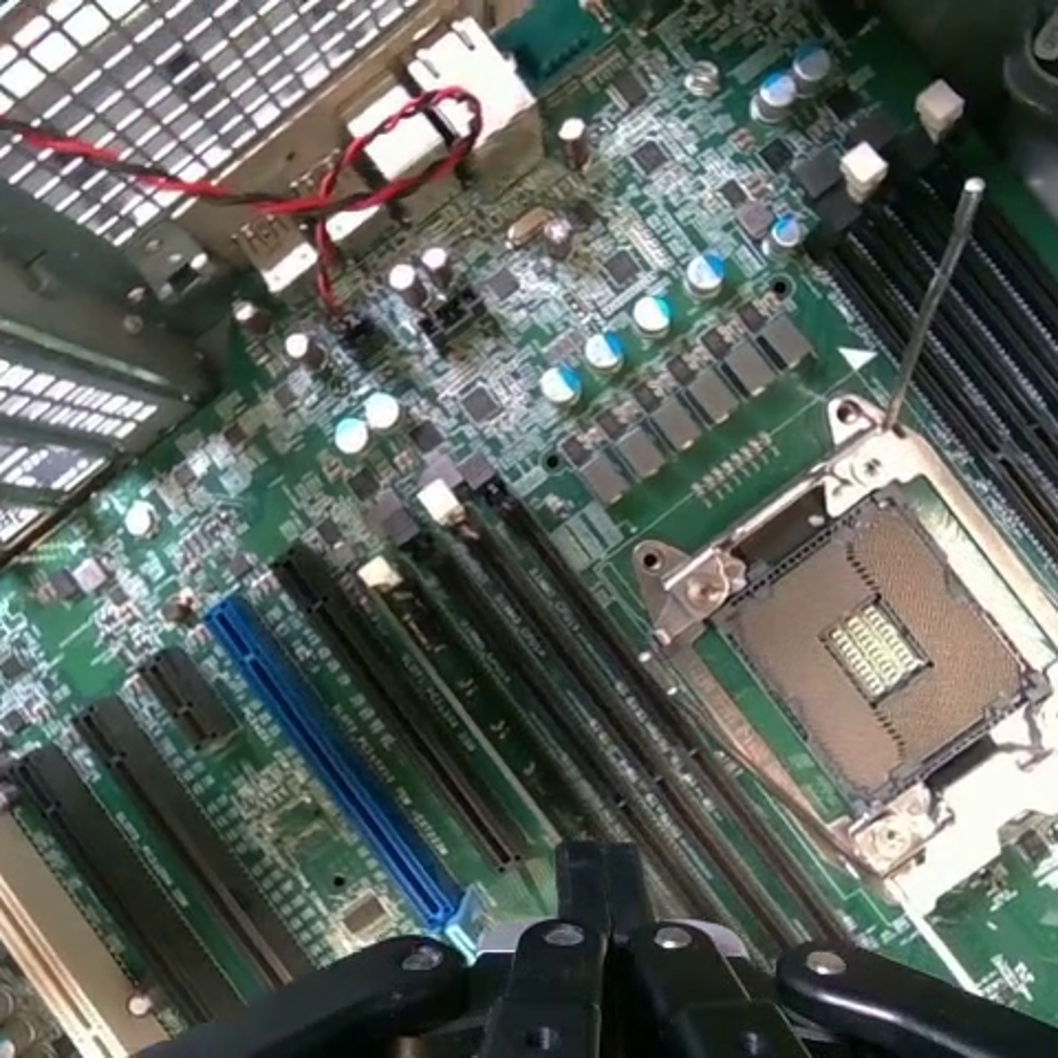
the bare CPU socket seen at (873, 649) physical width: 48 mm
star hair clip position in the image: not in this picture
